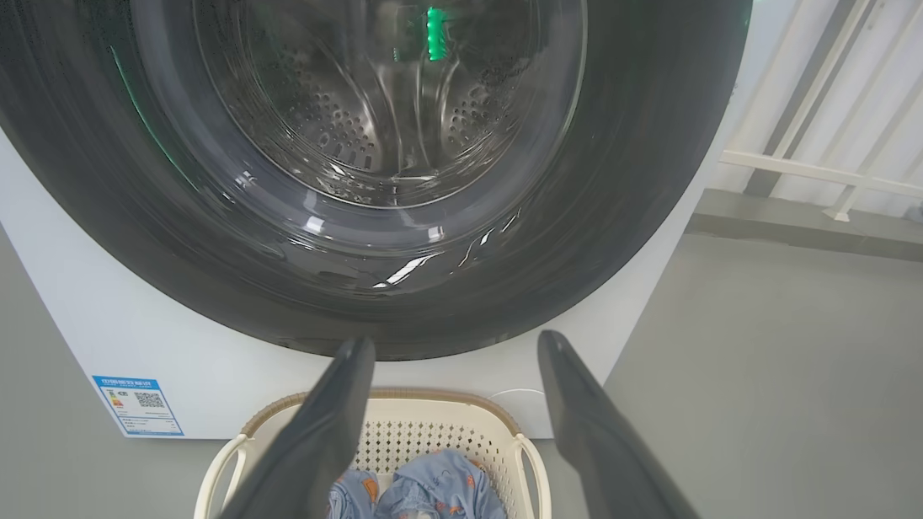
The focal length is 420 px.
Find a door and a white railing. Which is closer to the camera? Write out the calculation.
Door: at (653, 195), depth ≈ 30.0 cm
White railing: at (856, 179), depth ≈ 111.7 cm
Depths: 30.0 < 111.7
Closer: door
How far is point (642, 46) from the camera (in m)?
0.25
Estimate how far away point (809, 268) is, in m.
1.11
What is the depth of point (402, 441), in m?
0.49
